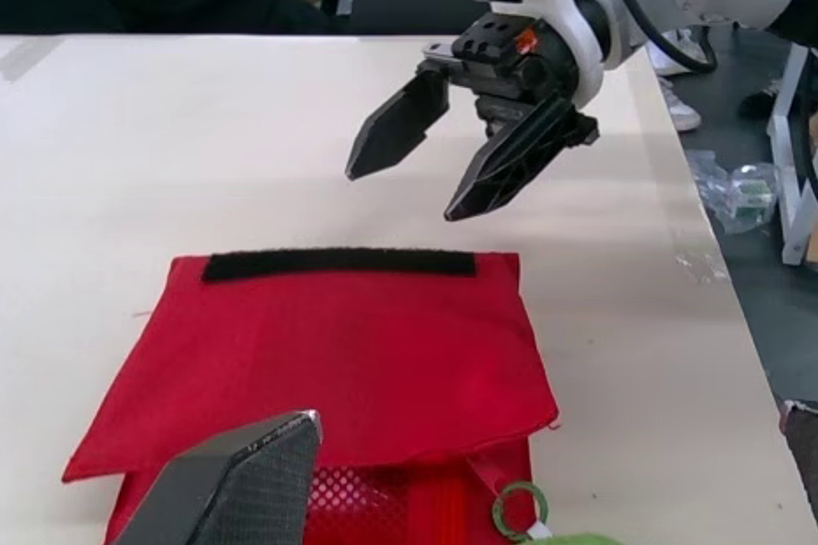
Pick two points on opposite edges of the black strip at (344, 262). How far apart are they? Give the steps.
True span ≈ 13.1 cm
Edges: (206, 267), (473, 259)
Apparent span = √((473 − 206)² + (267 − 259)²) = 267 px
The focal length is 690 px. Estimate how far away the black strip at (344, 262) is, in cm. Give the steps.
Depth = focal length × true span ÷ apparent span = 690 × 13.1 ÷ 267 = 33.9 cm
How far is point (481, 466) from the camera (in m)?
0.28
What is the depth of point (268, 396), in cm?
28.1
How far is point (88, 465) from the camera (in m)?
0.25
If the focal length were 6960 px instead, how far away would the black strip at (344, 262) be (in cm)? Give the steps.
Depth = focal length × true span ÷ apparent span = 6960 × 13.1 ÷ 267 = 341.5 cm
